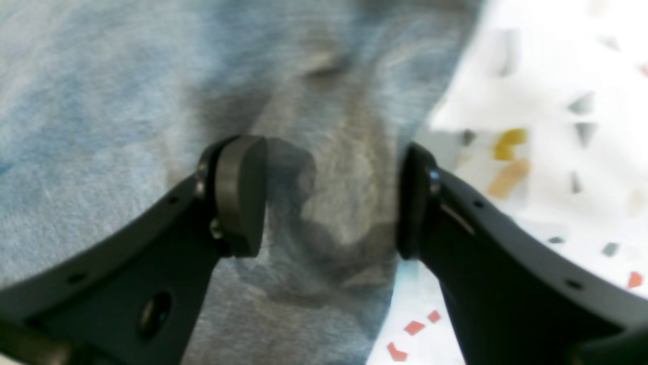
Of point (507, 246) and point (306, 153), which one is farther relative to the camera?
point (306, 153)

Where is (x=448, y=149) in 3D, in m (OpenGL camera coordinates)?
(0.043, 0.012, -0.095)

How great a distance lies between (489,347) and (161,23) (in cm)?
14.2

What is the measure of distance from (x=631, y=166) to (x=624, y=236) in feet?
0.089

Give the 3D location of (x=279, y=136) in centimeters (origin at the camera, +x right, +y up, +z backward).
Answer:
(-1.6, 1.7, -10.2)

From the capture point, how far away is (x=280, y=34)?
9.2 cm

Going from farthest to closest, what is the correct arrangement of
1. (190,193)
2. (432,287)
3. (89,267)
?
(432,287) → (190,193) → (89,267)

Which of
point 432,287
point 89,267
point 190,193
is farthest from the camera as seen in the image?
point 432,287

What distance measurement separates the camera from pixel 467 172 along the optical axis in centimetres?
9.6

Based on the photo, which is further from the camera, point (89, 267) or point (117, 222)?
point (117, 222)

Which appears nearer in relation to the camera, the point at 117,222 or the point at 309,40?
the point at 309,40

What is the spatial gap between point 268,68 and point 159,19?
45 millimetres

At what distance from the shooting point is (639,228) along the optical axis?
9.8cm

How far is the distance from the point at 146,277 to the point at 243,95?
6.5cm

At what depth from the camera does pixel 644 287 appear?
0.101 meters

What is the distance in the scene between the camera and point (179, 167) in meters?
0.110

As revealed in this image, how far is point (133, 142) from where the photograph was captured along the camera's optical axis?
0.111m

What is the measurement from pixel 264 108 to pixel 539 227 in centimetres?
10.4

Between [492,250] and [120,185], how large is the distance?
134mm

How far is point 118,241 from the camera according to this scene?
2.49 inches

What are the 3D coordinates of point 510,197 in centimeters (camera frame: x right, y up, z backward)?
(6.3, -0.5, -9.4)

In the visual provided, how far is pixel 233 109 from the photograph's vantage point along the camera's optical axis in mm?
102

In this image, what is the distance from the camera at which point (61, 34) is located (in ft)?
0.345
